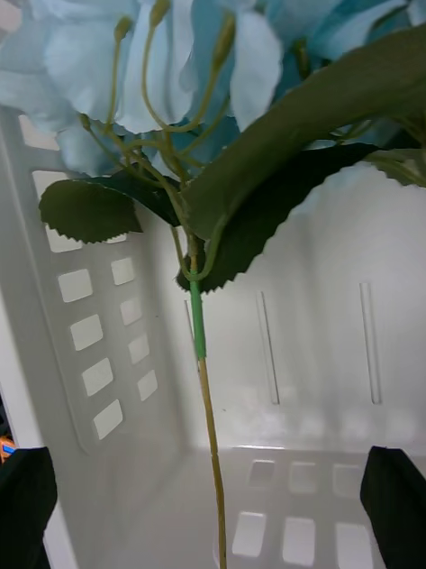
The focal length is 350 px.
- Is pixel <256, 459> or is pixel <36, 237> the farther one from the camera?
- That's pixel <256, 459>.
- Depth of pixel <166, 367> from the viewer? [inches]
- It's 9.5in away.
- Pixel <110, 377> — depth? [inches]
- It's roughly 7.7in from the lens.
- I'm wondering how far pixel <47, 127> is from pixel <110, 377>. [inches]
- That's roughly 5.1in.
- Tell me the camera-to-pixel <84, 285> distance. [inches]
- Roughly 7.2in.
